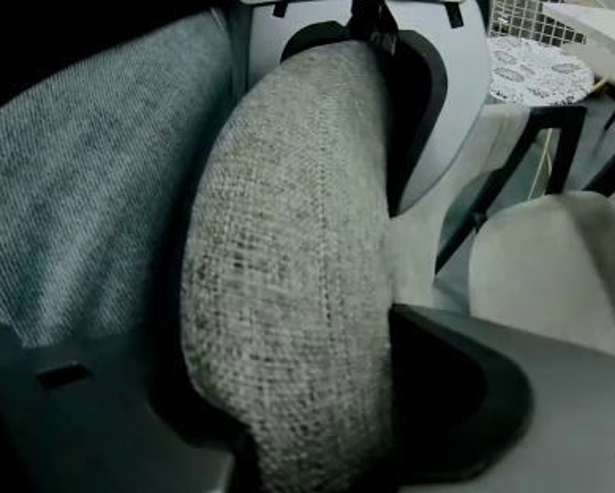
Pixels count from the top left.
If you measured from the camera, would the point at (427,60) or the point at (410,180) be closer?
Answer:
The point at (427,60)
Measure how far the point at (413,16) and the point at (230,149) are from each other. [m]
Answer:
0.097 m
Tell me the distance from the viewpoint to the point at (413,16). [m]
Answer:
0.067 m
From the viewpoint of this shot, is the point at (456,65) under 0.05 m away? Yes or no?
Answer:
No
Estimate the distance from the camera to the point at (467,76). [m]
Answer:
0.075 m
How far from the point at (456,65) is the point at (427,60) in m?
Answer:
0.014 m
